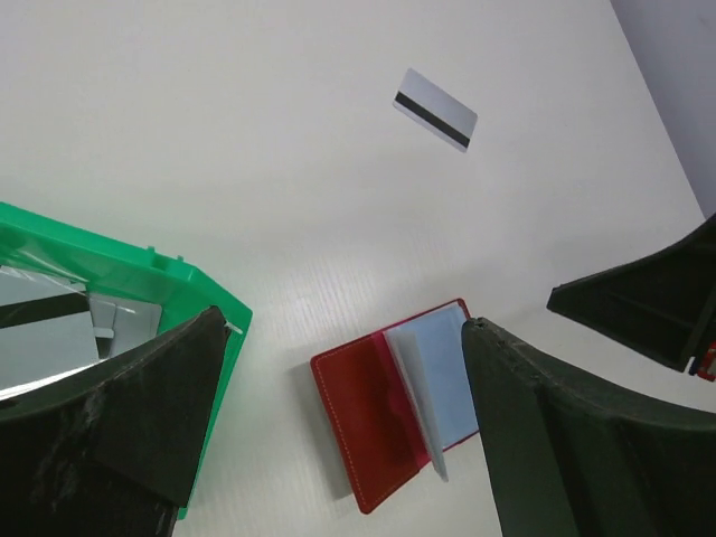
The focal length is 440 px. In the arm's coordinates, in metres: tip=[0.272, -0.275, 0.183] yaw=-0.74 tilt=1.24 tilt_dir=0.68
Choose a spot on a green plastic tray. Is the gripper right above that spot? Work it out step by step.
Green plastic tray: pixel (38, 243)
Going straight down, the gripper lands at: (251, 375)
Offset right in the picture ≈ -0.117 m
Offset up in the picture ≈ 0.050 m
Picture right, in the arm's axes = (cos(yaw), sin(yaw)) = (cos(-0.74), sin(-0.74)) = (0.738, -0.674)
Picture up, in the arm's axes = (-sin(yaw), cos(yaw)) = (0.674, 0.738)
Move = offset right · picture right + offset up · picture up = -0.117 · (0.738, -0.674) + 0.050 · (0.674, 0.738) = (-0.053, 0.116) m
Target = tip + move = (0.272, -0.275) + (-0.053, 0.116) = (0.219, -0.159) m
Distance to move = √((-0.053)² + 0.116²) = 0.128 m
Lined up (within 0.02 m)? 0.128 ≥ 0.02, so no
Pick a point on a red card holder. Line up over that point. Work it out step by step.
Red card holder: pixel (359, 383)
Going straight down, the gripper lands at: (251, 375)
Offset right in the picture ≈ 0.075 m
Offset up in the picture ≈ -0.003 m
Picture right, in the arm's axes = (cos(yaw), sin(yaw)) = (cos(-0.74), sin(-0.74)) = (0.738, -0.674)
Picture up, in the arm's axes = (-sin(yaw), cos(yaw)) = (0.674, 0.738)
Move = offset right · picture right + offset up · picture up = 0.075 · (0.738, -0.674) + (-0.003) · (0.674, 0.738) = (0.053, -0.053) m
Target = tip + move = (0.272, -0.275) + (0.053, -0.053) = (0.325, -0.328) m
Distance to move = √(0.053² + (-0.053)²) = 0.075 m
Lined up before the move (within 0.02 m)? 0.075 ≥ 0.02, so no
